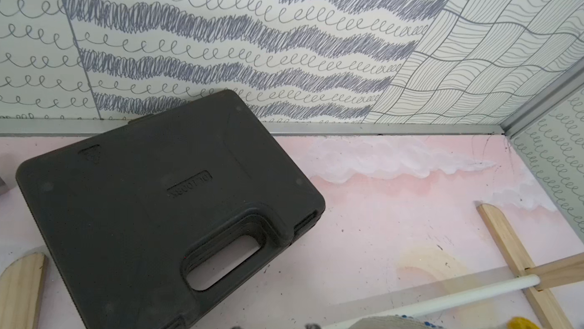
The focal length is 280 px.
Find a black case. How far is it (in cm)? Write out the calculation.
Pixel: (140, 199)
Endpoints: (136, 120), (222, 299)
Size in pixels = sqrt((222 - 136)^2 + (299 - 120)^2) = 199 px
True size: about 18.4 cm
Distance = focal length * true size / size in pixels = 280 * 18.4 / 199 = 25.9 cm
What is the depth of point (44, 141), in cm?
31.3
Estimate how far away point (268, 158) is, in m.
0.307
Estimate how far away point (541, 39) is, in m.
0.440
